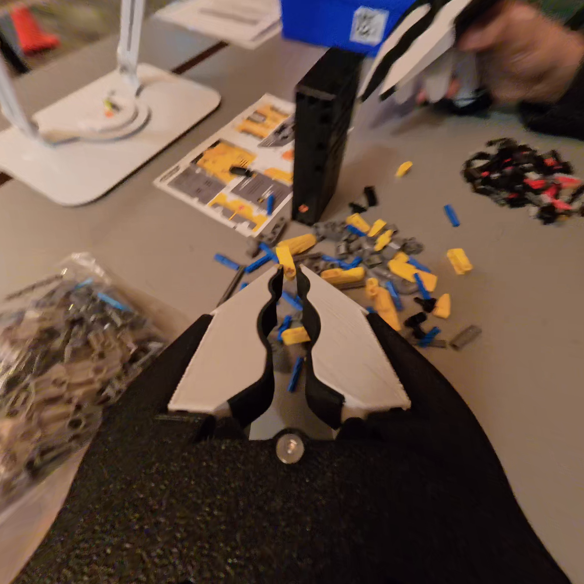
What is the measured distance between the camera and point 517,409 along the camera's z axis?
0.160 m

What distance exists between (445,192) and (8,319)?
36.1cm

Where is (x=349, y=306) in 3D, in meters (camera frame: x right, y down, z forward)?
(0.023, 0.006, 0.100)

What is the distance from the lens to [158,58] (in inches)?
14.16

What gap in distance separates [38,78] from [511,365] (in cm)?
62.2

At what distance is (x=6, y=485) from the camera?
0.349ft

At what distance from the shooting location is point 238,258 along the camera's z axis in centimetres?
21.0

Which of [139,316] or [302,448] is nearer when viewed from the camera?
[302,448]

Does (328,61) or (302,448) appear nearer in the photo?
(302,448)

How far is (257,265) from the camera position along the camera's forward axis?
20.3 centimetres

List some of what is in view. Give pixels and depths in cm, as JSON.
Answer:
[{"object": "blue bin", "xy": [331, 22], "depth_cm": 34.7}, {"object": "black block", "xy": [319, 148], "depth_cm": 16.0}]

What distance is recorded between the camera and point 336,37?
360mm

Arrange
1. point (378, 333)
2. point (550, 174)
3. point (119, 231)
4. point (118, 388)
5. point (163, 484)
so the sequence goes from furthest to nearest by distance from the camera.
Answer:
point (550, 174) > point (119, 231) > point (118, 388) > point (378, 333) > point (163, 484)

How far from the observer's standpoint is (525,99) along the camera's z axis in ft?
0.897

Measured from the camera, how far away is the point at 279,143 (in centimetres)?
27.8

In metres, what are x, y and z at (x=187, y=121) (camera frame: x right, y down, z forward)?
(-0.123, -0.201, 0.288)

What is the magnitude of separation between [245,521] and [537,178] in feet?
1.170

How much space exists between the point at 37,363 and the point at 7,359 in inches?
0.60
